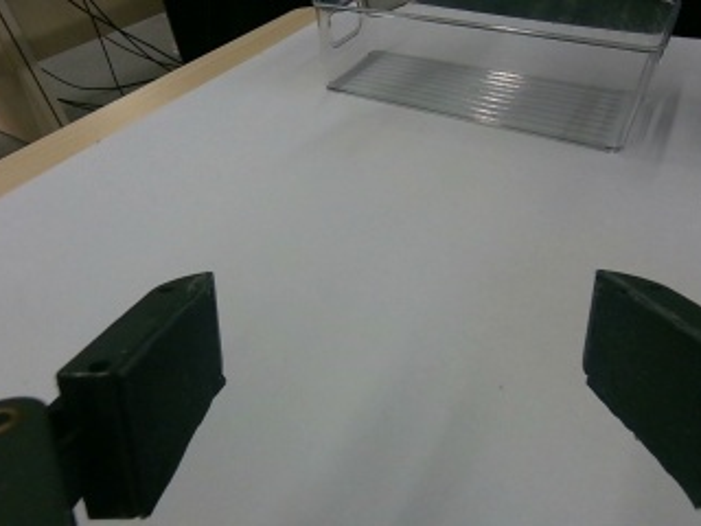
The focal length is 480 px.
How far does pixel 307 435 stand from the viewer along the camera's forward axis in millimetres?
198

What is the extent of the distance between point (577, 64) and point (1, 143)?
7.178ft

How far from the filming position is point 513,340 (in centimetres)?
22.3

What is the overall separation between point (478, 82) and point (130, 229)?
27.4 centimetres

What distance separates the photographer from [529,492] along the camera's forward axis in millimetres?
175

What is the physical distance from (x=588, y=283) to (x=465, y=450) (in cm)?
11.7

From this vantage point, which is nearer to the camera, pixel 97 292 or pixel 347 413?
pixel 347 413

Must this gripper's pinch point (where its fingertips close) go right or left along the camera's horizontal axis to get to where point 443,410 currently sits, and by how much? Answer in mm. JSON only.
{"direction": "right", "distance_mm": 26}

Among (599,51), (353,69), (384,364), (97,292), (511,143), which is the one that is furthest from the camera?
(353,69)

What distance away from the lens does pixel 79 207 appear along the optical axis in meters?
0.329

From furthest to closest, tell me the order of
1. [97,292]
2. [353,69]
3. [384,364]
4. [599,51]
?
[353,69], [599,51], [97,292], [384,364]

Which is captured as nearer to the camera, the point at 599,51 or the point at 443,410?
the point at 443,410

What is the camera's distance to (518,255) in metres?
0.264

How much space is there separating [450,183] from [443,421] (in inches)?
6.79

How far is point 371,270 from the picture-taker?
26.4 cm

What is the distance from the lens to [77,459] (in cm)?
6.7

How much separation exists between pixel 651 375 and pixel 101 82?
2.406 m

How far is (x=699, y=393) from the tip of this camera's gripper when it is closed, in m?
0.059

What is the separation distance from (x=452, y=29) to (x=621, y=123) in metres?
0.136

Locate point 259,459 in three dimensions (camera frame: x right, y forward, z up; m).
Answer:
(-0.037, 0.192, -0.079)

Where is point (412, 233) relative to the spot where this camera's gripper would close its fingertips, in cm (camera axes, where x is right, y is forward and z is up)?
(2.4, 17.2, 2.4)

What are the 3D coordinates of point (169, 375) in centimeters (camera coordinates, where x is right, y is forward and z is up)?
(-2.9, 7.7, -1.8)

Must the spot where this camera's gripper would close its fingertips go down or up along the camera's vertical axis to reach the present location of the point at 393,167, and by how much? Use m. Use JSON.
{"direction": "up", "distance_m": 0.074}

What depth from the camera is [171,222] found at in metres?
0.308

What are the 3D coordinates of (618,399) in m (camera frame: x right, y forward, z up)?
(0.052, 0.090, -0.026)

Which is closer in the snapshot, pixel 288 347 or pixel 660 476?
pixel 660 476

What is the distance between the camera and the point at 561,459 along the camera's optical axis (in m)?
0.182
